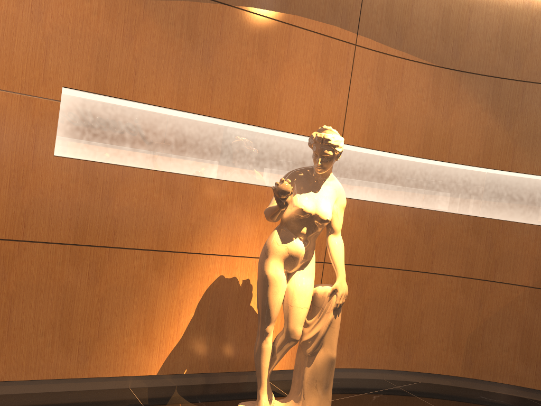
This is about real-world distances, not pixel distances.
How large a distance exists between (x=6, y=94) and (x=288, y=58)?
180cm

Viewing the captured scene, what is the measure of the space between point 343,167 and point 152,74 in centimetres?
155

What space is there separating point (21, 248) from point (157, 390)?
1.27 meters

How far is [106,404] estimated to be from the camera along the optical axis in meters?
2.85

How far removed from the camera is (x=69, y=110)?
2763 mm

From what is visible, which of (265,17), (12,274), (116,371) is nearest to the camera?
(12,274)

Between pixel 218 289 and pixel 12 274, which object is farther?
pixel 218 289

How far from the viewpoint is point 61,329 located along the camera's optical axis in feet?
9.32

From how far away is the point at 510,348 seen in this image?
3889mm

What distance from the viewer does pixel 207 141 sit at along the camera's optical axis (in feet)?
10.3

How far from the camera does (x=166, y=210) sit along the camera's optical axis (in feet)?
9.99

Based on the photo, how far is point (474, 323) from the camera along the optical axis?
153 inches

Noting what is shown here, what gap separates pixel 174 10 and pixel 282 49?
2.55 feet

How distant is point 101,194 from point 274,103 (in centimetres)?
132

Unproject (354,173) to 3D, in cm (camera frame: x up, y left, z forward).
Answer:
(23, -65, 363)

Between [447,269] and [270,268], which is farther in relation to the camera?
[447,269]

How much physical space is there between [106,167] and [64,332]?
1.03 m

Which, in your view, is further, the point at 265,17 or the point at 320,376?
the point at 265,17

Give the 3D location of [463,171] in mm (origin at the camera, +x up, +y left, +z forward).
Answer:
(258, -1583, 3851)

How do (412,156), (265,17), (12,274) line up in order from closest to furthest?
(12,274), (265,17), (412,156)

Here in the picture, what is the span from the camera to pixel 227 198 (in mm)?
3213

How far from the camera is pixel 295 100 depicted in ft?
11.0

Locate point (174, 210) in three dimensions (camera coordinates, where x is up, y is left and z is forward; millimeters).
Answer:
(-50, 628, 3067)
